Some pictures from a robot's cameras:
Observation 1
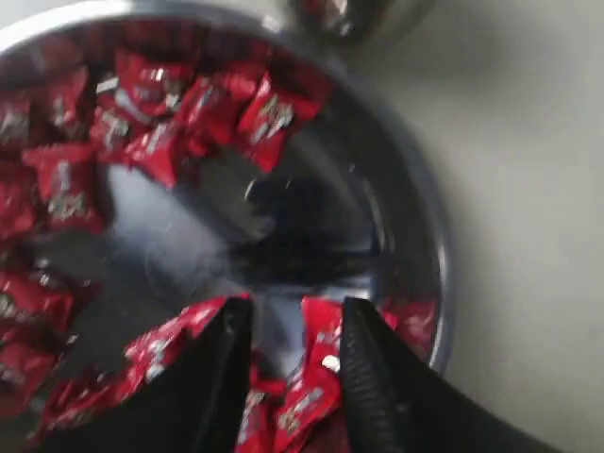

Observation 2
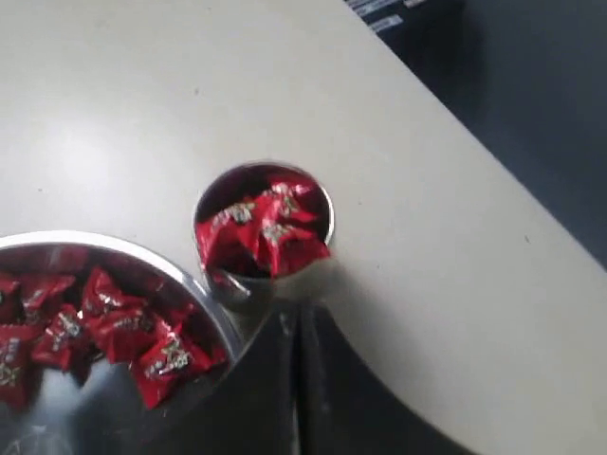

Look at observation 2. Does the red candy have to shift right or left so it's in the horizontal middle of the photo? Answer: right
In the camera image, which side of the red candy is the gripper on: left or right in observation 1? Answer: right
